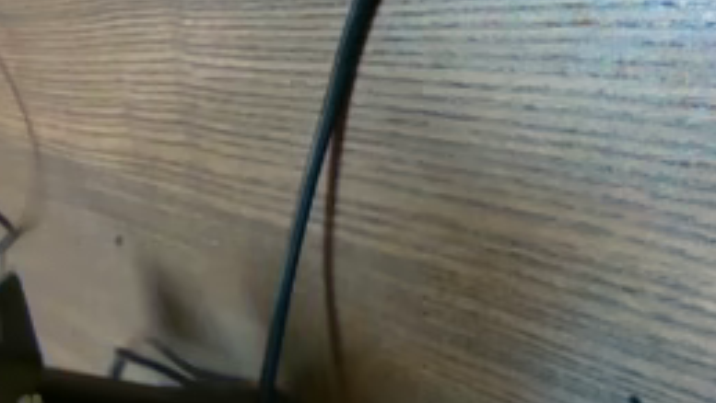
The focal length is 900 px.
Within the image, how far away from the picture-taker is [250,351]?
0.250m

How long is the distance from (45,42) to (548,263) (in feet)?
0.798

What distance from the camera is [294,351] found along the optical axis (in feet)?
0.759

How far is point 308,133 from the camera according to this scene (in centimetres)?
20.6

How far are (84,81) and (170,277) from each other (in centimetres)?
7.7

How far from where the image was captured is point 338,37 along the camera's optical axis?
190mm

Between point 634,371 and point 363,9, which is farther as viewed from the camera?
point 363,9

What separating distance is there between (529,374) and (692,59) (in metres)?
0.066

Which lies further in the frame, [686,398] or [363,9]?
[363,9]

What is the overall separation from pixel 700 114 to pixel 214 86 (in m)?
0.144

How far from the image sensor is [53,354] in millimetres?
403

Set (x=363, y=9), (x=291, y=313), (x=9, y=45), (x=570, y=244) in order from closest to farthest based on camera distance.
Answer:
(x=570, y=244), (x=363, y=9), (x=291, y=313), (x=9, y=45)

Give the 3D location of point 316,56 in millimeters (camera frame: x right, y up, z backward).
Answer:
(-9, 32, -198)

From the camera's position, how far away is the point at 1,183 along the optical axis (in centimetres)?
41.4

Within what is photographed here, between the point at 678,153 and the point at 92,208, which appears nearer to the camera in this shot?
the point at 678,153

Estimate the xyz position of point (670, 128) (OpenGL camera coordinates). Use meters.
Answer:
(0.046, 0.011, -0.129)

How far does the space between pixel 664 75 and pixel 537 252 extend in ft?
0.134

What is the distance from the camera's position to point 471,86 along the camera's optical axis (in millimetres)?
161

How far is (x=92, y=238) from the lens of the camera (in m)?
0.334

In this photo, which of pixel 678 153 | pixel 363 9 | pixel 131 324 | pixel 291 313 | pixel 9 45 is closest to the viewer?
pixel 678 153

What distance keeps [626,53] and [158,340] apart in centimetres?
21.1

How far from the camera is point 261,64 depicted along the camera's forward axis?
0.712 ft

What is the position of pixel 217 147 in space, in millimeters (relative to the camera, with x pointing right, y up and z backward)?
(-37, 14, -243)
